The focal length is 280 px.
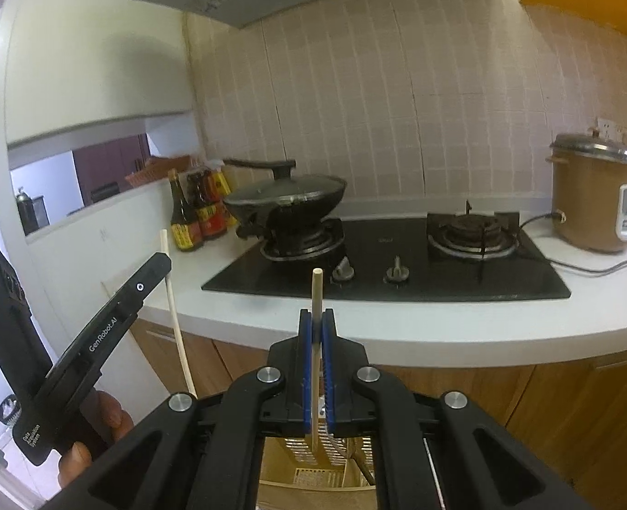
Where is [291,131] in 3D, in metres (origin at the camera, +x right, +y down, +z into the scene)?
(-0.075, -0.415, 0.883)

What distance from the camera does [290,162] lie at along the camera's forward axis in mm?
664

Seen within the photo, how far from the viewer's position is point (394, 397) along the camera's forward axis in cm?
7.0

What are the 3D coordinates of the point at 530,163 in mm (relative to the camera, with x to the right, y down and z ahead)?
(664, -280, 639)

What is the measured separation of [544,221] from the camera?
57.4 centimetres

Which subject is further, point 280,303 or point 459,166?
point 459,166

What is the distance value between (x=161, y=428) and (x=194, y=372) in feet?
2.300

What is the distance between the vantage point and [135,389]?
70.0 centimetres

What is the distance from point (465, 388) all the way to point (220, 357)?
485 millimetres

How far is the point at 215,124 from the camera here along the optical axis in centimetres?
96.7

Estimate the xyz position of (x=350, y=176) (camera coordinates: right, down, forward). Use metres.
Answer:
(0.119, -0.252, 0.881)

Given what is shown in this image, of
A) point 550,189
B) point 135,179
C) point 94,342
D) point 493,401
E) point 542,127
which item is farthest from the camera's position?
point 135,179

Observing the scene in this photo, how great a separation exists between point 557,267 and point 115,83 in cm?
124.8

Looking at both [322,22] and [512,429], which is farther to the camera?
[322,22]

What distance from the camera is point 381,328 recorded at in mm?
379

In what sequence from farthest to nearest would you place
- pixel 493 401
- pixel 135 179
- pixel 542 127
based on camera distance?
1. pixel 135 179
2. pixel 542 127
3. pixel 493 401

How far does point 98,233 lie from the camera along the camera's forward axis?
63.0 centimetres

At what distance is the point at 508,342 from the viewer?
0.949ft

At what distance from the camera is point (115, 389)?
631 millimetres

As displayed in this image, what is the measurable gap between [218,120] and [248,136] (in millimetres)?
156

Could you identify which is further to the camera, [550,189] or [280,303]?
[550,189]

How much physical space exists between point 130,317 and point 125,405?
850mm

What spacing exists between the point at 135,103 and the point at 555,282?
3.938ft
